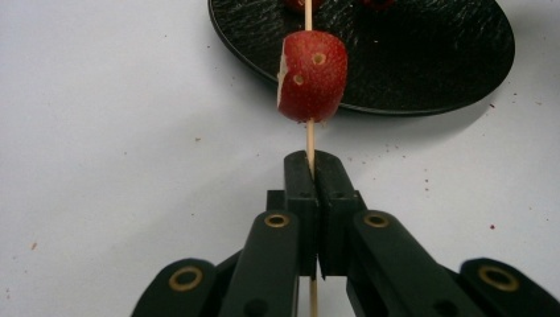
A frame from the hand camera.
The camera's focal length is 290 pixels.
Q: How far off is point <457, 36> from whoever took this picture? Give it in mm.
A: 200 millimeters.
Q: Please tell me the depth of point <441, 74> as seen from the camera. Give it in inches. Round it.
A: 7 inches.
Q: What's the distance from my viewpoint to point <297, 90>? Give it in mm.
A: 94 millimeters.
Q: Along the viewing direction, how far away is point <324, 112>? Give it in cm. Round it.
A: 10 centimeters.
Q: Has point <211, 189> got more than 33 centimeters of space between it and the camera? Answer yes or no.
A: No.
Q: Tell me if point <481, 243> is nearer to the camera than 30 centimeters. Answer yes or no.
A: Yes.
